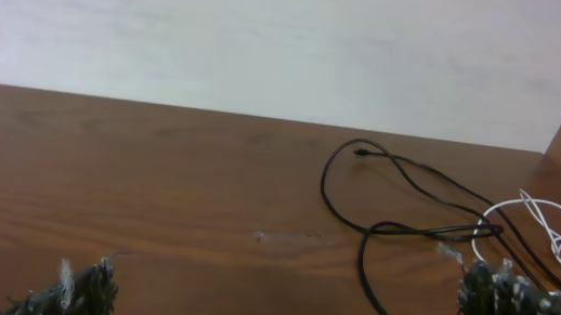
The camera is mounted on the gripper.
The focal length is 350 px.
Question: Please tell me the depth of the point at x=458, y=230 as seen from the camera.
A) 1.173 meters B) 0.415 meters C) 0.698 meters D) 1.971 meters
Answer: B) 0.415 meters

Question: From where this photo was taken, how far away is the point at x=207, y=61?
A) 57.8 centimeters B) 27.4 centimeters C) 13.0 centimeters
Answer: A) 57.8 centimeters

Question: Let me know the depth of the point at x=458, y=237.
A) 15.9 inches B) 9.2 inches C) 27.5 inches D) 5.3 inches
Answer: A) 15.9 inches

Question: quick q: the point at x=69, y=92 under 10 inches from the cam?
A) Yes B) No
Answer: B) No

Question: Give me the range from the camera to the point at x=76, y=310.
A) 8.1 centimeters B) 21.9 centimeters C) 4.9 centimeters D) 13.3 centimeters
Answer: A) 8.1 centimeters

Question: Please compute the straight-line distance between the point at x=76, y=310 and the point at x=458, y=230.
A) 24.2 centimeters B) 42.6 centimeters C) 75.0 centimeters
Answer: B) 42.6 centimeters

